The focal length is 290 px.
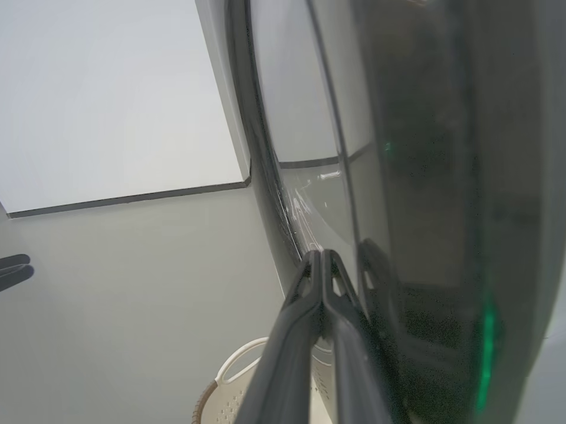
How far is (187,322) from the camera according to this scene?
0.727 m

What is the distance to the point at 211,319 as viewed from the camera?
72.0 cm

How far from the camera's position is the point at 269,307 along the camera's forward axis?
2.358 feet

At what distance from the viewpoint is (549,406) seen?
0.694 ft

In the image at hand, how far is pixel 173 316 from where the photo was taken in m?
0.756

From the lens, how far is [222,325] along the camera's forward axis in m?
0.695

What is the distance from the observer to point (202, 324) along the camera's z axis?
0.711m

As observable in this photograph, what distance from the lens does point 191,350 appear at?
64.9cm

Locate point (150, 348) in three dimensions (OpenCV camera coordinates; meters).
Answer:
(-0.296, 0.307, 0.675)

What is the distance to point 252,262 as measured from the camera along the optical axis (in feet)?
2.951
